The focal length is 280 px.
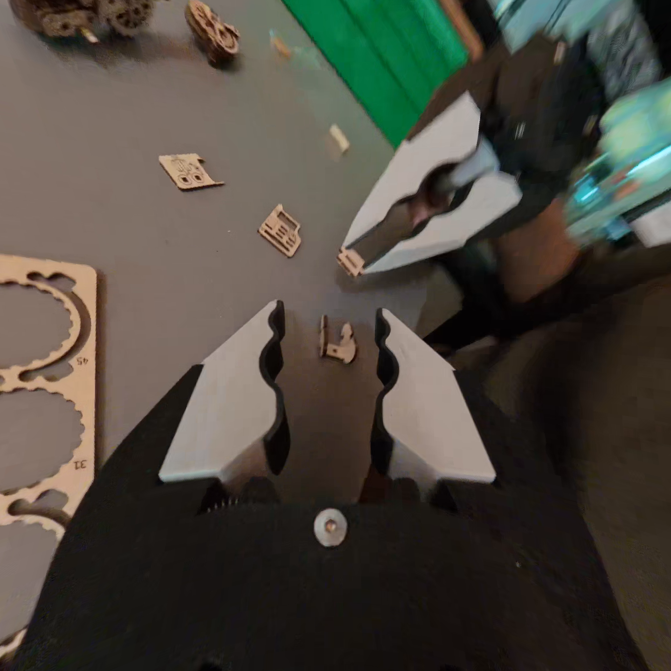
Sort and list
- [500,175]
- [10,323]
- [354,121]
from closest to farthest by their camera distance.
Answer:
[10,323], [500,175], [354,121]

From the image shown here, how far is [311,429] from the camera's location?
0.547 ft

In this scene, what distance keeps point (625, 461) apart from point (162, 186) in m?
0.297

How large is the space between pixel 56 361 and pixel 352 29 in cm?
44.4

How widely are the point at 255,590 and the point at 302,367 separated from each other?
0.448 feet

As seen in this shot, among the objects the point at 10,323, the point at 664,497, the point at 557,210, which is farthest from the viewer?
the point at 557,210

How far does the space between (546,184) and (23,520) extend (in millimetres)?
280

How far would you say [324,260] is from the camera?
0.742 ft

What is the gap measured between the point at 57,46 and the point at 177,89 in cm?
5.9

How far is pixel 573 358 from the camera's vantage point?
213 millimetres

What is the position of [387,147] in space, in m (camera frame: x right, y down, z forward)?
(0.070, -0.257, 0.385)

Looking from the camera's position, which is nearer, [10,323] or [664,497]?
[10,323]

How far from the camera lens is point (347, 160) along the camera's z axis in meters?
0.304

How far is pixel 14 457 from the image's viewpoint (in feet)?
0.312

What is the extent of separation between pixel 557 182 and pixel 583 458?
16.3cm

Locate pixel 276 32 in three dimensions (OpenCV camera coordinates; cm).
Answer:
(-6.3, -32.1, 29.8)

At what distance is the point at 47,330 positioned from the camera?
11.0 centimetres

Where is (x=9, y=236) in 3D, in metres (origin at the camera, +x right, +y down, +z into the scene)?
(-0.131, -0.040, 0.113)

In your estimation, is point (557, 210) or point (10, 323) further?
point (557, 210)

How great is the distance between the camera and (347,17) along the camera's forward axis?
32.1 centimetres

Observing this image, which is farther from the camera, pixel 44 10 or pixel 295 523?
pixel 44 10

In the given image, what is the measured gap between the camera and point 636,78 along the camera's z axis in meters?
0.135

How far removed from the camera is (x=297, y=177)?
24.0 centimetres
